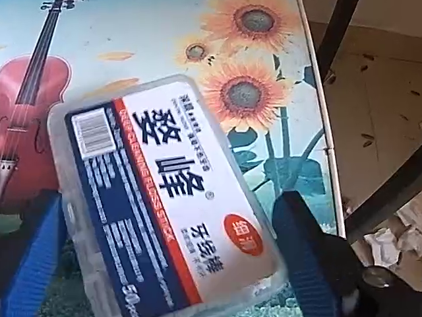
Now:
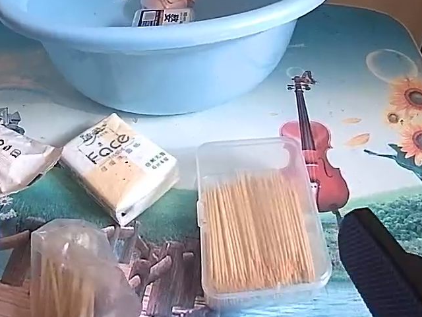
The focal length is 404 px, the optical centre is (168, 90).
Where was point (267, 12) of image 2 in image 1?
out of view
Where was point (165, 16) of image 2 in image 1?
out of view
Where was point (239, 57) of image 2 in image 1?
out of view
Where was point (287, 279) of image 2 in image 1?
out of view
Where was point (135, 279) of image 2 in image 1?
out of view
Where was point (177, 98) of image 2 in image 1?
out of view
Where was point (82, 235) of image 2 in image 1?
out of view
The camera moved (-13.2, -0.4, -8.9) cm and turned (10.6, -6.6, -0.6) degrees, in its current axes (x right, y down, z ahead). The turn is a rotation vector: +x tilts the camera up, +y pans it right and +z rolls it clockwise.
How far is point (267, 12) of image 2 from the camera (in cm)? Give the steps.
Match in image 1: out of view, so can't triangulate
Depth by eye ≈ 19.9 cm
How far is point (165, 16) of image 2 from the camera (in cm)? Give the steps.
Match in image 1: out of view, so can't triangulate
Depth by eye ≈ 33.7 cm
